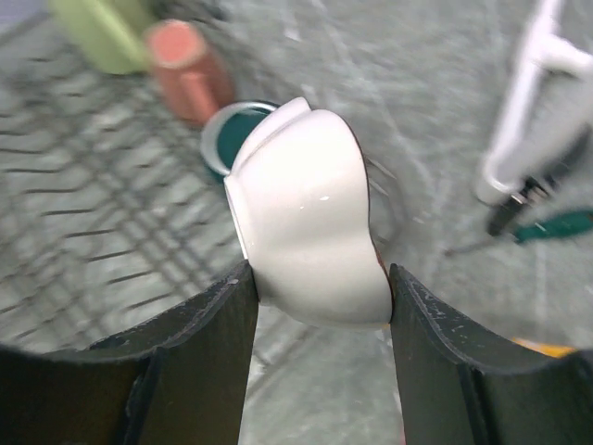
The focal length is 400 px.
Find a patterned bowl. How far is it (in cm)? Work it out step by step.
Position in the image: (309, 222)
Opposite edges: (281, 108), (325, 324)
Apparent size = √((325 - 281)² + (324 - 108)²) = 220 px
Real size ≈ 7.4 cm
Distance = focal length × real size / apparent size = 400 × 7.4 / 220 = 13.5 cm
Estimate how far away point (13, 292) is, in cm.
35.8
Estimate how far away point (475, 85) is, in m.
0.452
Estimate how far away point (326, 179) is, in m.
0.119
